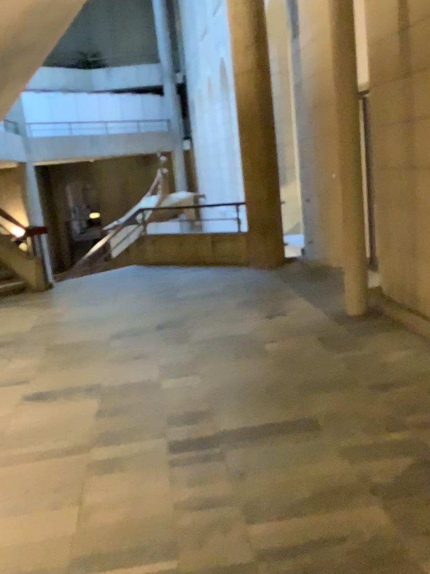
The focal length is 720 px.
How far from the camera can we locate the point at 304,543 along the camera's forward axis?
2.90 meters

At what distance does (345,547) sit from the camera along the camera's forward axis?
2.85m

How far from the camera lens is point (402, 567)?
2655mm

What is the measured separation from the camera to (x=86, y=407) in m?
4.93

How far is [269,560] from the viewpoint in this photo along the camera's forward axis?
280 centimetres

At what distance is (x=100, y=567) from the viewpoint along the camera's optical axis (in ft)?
9.46

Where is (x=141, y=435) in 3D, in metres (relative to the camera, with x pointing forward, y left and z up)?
(4.33, 0.45, -0.91)

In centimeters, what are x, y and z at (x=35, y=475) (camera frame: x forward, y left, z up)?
(387, 98, -104)

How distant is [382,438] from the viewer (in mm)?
3904

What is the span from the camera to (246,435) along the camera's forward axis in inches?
163

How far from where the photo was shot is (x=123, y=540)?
121 inches
